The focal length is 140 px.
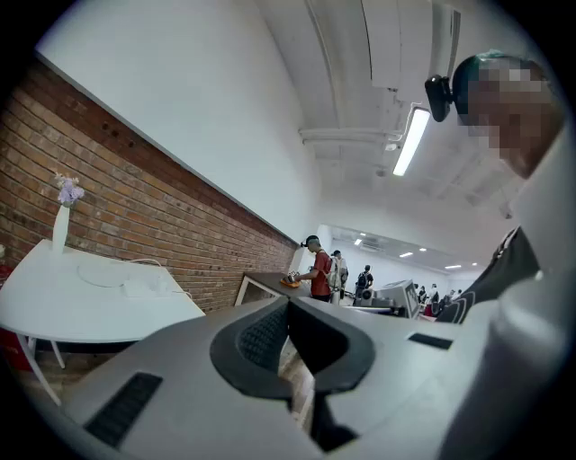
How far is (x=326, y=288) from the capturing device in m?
1.699

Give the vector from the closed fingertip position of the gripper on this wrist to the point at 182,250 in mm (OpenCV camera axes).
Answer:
(-794, 92, 762)

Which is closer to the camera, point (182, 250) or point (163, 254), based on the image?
point (163, 254)

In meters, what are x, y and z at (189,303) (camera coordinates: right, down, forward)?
(-0.481, 0.358, 0.541)

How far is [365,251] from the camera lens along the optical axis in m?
4.773

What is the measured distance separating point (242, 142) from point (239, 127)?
12.4cm

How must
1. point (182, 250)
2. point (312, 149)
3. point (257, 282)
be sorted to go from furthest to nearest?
point (312, 149)
point (257, 282)
point (182, 250)

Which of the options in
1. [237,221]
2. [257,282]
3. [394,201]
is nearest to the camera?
[237,221]

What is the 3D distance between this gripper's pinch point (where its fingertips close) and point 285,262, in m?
2.665

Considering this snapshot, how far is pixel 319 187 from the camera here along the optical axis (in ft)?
10.537

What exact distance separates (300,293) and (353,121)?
258.5 centimetres

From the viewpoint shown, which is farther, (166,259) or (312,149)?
(312,149)

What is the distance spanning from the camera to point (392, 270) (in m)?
4.210

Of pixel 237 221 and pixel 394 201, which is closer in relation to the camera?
pixel 237 221

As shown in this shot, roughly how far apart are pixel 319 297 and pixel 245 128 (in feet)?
6.710

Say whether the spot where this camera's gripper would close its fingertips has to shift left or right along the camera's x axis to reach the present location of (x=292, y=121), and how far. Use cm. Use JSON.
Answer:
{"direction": "right", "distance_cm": 6.9}

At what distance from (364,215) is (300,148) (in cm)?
207.9

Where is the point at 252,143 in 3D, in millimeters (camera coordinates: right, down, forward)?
(-302, -768, 1053)

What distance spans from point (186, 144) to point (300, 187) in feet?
5.782

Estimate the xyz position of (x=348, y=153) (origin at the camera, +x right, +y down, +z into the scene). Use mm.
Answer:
(1118, -1415, 2155)

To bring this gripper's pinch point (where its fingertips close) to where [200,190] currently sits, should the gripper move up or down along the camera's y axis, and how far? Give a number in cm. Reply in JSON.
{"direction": "up", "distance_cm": 35.6}

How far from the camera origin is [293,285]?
175.6cm

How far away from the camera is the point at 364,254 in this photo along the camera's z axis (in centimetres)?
476.3

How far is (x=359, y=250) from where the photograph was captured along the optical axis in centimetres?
486.5

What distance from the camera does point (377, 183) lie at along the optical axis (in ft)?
8.997

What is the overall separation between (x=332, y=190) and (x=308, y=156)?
1.415 meters

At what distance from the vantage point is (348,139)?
5.167 ft
